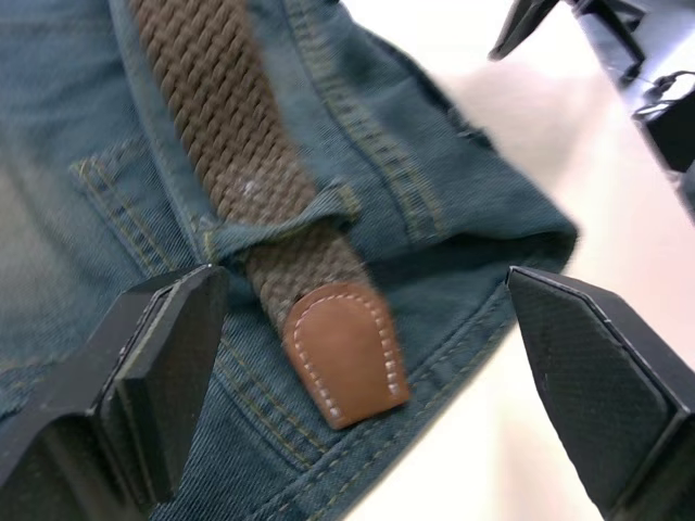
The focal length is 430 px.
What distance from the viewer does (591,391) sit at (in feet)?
0.238

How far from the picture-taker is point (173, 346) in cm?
6.7

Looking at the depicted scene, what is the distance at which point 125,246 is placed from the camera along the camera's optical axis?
13.7 centimetres

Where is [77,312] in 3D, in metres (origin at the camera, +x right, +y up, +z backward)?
(-0.079, -0.015, -0.125)

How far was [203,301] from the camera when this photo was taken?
0.082 meters

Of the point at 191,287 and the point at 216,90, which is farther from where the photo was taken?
the point at 216,90

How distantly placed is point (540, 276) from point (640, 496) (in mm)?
41

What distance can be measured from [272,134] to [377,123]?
48mm

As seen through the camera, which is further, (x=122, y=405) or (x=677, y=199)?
(x=677, y=199)

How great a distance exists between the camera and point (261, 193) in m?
0.141

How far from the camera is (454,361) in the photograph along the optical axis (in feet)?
0.470

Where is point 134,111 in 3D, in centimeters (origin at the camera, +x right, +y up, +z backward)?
(-8.1, 5.7, -16.3)

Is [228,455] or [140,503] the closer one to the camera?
[140,503]

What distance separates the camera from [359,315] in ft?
0.423

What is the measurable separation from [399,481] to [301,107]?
0.142 m

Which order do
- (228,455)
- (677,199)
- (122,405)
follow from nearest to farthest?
(122,405)
(228,455)
(677,199)

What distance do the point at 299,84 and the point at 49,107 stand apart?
0.097 metres

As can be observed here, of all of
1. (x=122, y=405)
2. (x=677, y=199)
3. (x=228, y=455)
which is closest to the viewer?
(x=122, y=405)

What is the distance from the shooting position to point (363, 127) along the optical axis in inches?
6.86

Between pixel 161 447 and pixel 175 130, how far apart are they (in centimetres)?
11.4

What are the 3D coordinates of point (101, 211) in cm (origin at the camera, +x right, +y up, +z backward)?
(-8.2, 1.7, -14.3)

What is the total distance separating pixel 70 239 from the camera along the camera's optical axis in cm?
13.6

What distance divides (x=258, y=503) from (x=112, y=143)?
131mm
